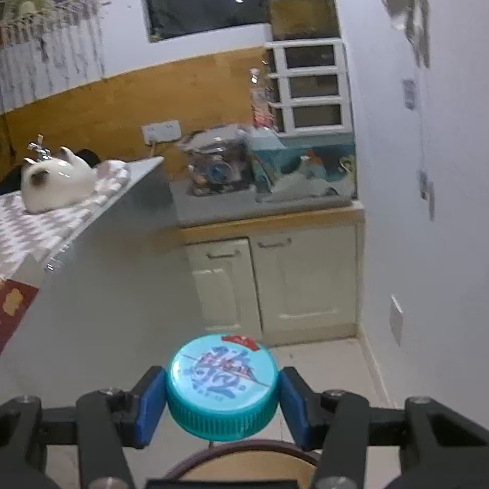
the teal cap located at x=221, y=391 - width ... 3.9 cm
